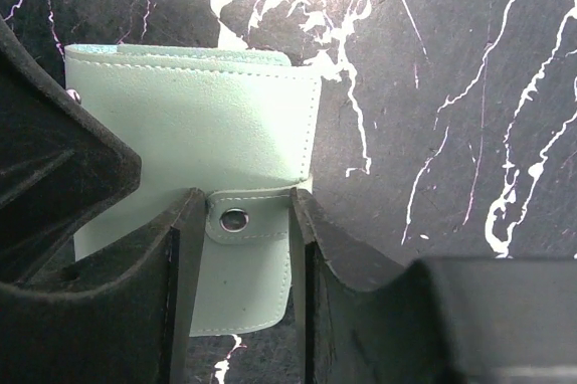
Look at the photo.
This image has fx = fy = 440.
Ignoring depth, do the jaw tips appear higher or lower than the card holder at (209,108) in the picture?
Lower
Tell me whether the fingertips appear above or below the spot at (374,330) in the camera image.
Above
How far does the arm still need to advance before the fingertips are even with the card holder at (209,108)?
Approx. 16mm
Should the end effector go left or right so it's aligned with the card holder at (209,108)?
Left
